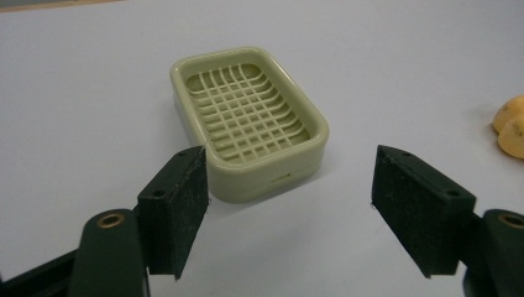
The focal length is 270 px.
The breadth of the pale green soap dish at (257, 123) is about 9 cm.
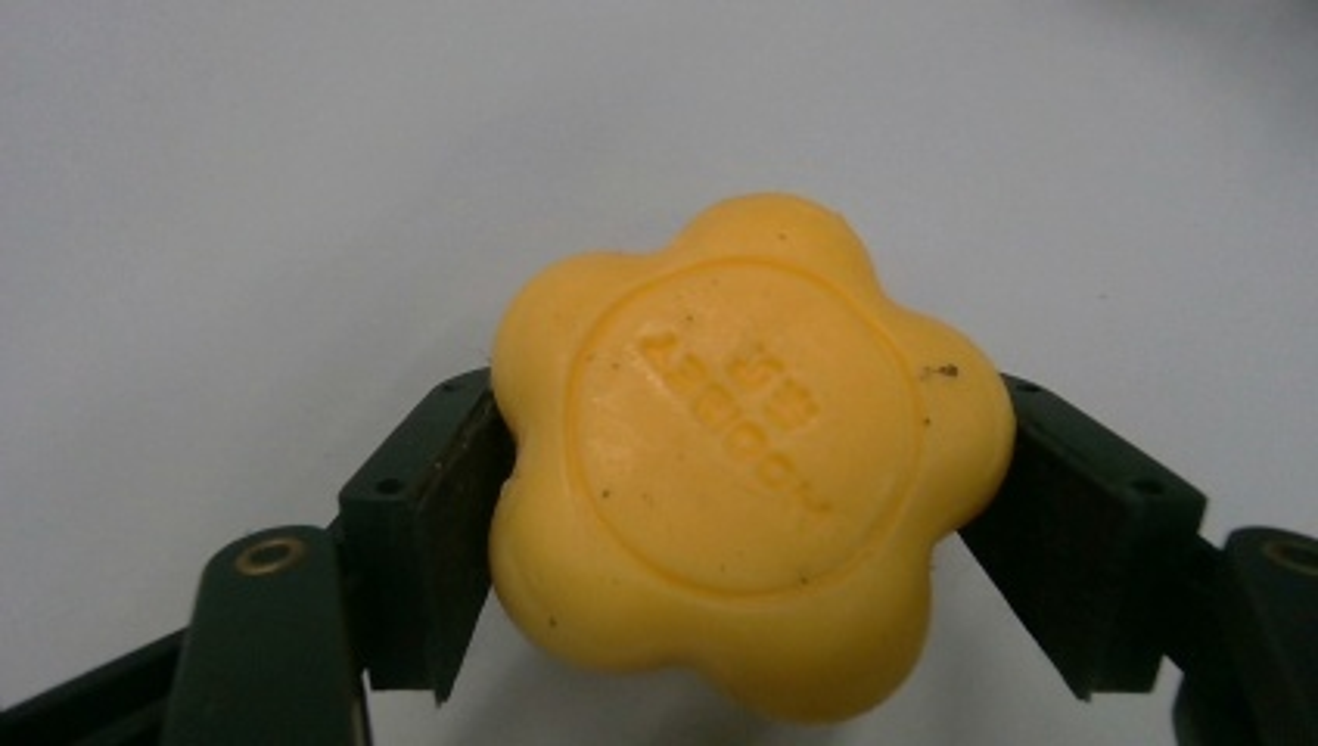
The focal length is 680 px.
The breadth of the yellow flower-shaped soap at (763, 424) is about 6 cm.
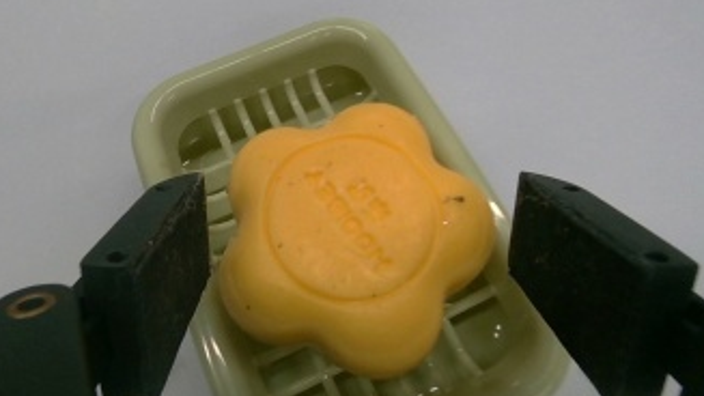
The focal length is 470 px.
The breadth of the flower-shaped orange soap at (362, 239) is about 6 cm.
